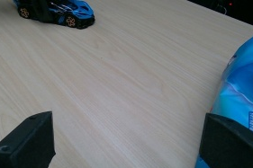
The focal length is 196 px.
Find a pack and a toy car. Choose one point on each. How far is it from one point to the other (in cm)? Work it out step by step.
Pack: at (250, 93), depth ~ 17.2 cm
Toy car: at (61, 11), depth ~ 34.3 cm
Difference across the image ~ 26.1 cm
Depth difference = 34.3 - 17.2 = 17.1 cm
Straight-line distance = sqrt(difference across the image**2 + depth difference**2) = sqrt(26.1**2 + 17.1**2) = 31.2 cm
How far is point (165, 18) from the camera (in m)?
0.425
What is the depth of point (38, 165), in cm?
7.9
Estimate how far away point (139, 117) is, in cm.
21.7
